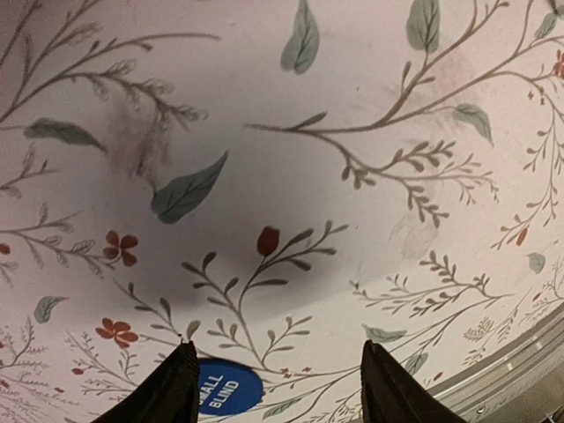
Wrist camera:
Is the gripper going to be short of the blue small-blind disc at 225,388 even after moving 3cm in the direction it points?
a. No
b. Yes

a. No

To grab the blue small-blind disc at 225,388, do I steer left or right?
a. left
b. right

a. left

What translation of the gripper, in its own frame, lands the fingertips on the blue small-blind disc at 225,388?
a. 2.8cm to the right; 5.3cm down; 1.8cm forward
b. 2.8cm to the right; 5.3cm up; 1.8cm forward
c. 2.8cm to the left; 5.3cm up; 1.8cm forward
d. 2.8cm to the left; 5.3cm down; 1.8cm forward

d. 2.8cm to the left; 5.3cm down; 1.8cm forward

